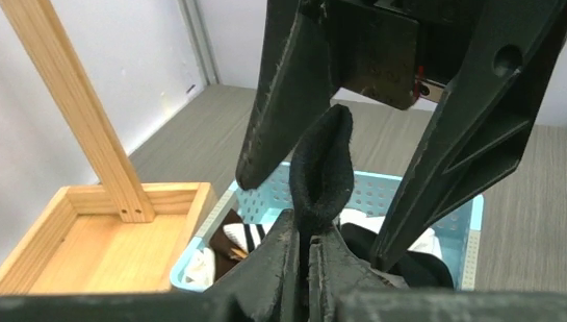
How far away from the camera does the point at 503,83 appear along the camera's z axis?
128mm

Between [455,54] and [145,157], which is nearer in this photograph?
[455,54]

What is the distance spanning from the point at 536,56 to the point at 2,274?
0.617m

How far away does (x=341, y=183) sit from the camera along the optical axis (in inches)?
5.65

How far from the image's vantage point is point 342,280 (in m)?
0.087

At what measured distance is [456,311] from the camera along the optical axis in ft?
0.106

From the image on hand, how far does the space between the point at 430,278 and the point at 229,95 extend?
0.589 m

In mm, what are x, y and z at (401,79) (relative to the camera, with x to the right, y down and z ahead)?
(52, -35, 194)

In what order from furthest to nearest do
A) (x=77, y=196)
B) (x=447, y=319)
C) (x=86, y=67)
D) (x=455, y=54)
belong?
(x=86, y=67), (x=77, y=196), (x=455, y=54), (x=447, y=319)

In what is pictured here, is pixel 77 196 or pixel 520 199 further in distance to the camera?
pixel 77 196

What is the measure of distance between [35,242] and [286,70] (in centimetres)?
56.2

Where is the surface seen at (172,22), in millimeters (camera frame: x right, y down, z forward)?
(-213, -267, 886)

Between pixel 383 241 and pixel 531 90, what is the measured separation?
0.241ft

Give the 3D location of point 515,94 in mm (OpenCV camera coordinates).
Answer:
(83, -24, 155)

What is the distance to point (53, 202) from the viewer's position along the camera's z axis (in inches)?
25.78

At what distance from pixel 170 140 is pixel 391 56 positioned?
687mm

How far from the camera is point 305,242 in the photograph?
11.6cm

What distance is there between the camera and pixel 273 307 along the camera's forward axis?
0.071 metres

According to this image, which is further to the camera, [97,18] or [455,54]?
[97,18]

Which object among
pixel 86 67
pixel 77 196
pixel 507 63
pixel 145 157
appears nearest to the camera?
pixel 507 63

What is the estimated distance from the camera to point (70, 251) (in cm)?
63.5

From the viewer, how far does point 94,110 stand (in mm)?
541

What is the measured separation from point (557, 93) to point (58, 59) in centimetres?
70.2
